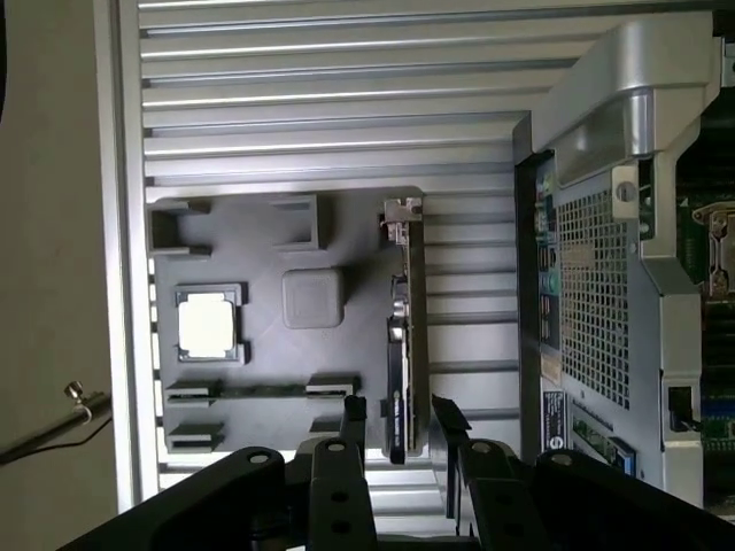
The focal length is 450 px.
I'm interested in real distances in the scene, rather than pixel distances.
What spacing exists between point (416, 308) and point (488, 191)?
11.7 cm

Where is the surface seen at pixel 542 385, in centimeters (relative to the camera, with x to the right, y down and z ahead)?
(13.5, 8.0, 34.5)

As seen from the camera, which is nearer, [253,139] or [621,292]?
[621,292]

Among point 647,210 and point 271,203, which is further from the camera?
point 271,203

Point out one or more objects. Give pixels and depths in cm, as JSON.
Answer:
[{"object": "square processor chip", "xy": [209, 323], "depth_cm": 35.4}]

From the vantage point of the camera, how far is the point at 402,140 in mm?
360

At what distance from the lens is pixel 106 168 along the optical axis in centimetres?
36.5

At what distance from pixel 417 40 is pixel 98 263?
1.19 meters

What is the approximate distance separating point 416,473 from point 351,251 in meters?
0.19

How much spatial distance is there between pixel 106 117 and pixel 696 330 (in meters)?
0.42

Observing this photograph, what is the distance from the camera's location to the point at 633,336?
0.21 m

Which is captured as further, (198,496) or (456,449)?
(456,449)

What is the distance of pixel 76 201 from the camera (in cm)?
123.9

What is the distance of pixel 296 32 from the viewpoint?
36.1 centimetres

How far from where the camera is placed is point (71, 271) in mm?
1246

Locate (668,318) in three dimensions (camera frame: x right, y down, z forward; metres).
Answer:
(0.129, 0.016, 0.191)

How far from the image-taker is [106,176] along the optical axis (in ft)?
1.20

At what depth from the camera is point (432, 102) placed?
14.07 inches
